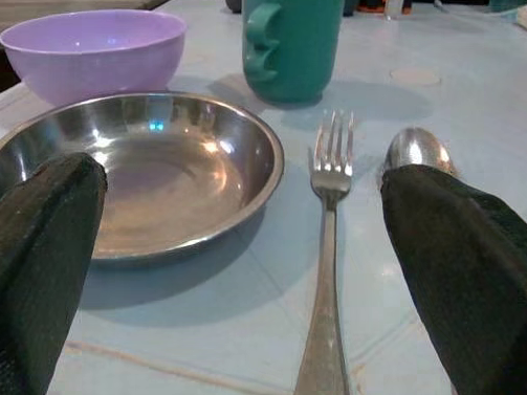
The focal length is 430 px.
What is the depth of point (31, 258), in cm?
6.3
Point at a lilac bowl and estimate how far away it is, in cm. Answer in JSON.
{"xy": [72, 57], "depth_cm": 26.9}
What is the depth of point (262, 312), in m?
0.17
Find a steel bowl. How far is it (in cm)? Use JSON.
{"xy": [191, 161], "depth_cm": 26.5}
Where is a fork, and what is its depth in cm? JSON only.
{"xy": [322, 386], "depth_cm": 14.4}
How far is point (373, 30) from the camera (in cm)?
55.9
